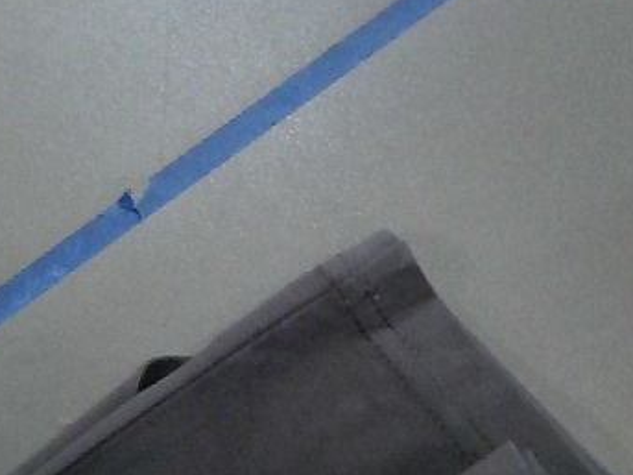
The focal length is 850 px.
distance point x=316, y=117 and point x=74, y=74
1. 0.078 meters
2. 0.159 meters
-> 1
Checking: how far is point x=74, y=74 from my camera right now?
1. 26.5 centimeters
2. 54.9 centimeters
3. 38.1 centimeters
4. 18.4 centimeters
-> 1
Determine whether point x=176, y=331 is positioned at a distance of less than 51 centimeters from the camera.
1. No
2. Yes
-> 2
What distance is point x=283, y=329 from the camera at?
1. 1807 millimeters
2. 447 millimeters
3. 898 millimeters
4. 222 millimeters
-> 4
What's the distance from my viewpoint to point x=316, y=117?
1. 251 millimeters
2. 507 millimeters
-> 1
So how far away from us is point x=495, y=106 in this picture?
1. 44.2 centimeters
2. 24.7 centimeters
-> 2
